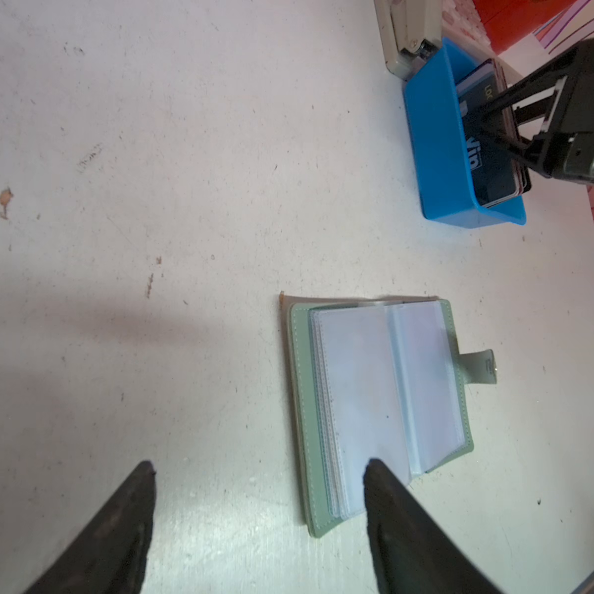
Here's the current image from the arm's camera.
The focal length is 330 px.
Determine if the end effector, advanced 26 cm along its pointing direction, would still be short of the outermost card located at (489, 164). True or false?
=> False
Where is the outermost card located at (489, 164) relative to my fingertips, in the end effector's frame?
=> 17.8 cm to the right / 5.6 cm up / 20.5 cm forward
